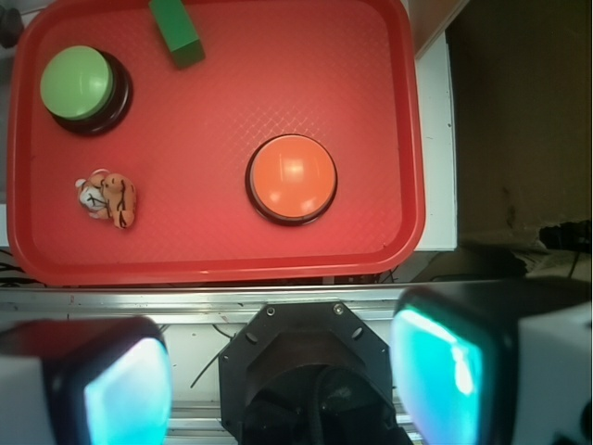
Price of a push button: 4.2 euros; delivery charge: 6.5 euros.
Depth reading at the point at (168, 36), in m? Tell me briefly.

The depth of the point at (168, 36) is 0.269 meters.

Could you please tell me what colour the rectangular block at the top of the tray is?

The rectangular block is green.

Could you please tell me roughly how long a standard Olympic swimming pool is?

A standard Olympic swimming pool is 50 metres long.

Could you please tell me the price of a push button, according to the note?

A push button costs 4.2 euros.

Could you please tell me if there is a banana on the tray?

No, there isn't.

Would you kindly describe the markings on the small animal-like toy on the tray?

The small toy has dark stripes on it.

